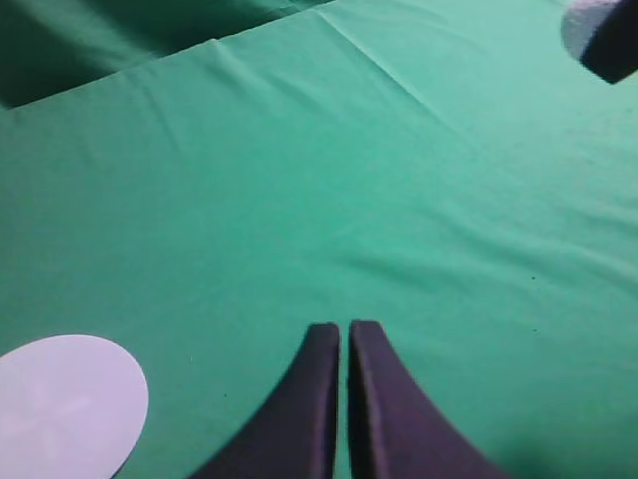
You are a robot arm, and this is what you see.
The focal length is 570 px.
The spot at (457, 401): less than 45 cm from camera? Answer yes or no. -> Yes.
Tell me which of the spot at (632, 138) and the spot at (503, 16) sits nearer to the lens. -> The spot at (632, 138).
Is the spot at (238, 439) out past 3.3 cm from the camera? Answer yes or no. -> Yes.
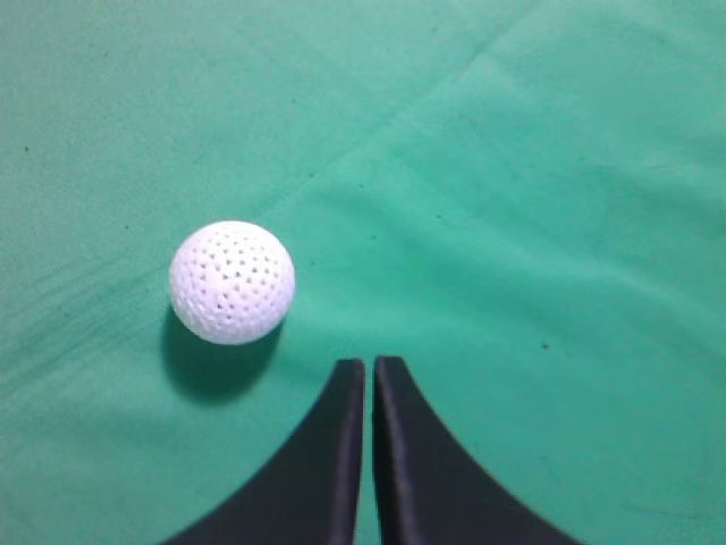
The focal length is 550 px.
The spot at (318, 72): less than 26 cm from camera? Answer yes or no. -> Yes.
Tell me which of the spot at (255, 517) and the spot at (537, 25) sits nearer to the lens. -> The spot at (255, 517).
Is the spot at (16, 462) out past 7 cm from the camera? Answer yes or no. -> Yes.
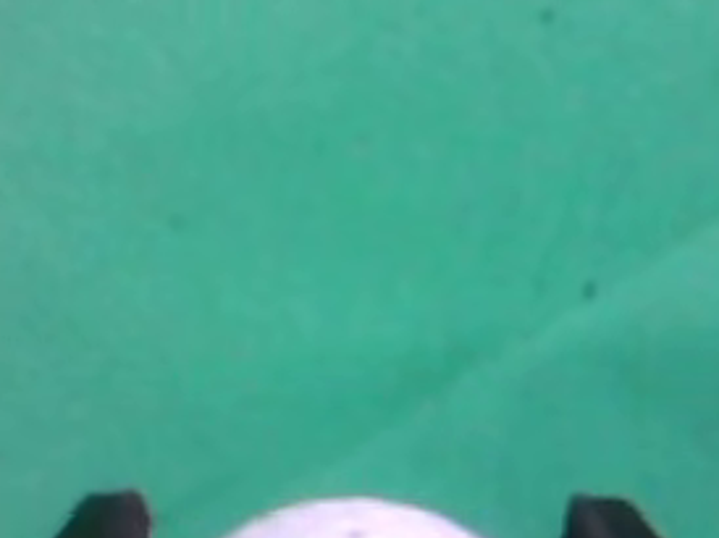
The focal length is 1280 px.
The spot at (103, 279): less than 30 cm from camera? Answer yes or no. -> Yes.
Is the spot at (345, 40) out past 6.7 cm from the camera? Answer yes or no. -> Yes.
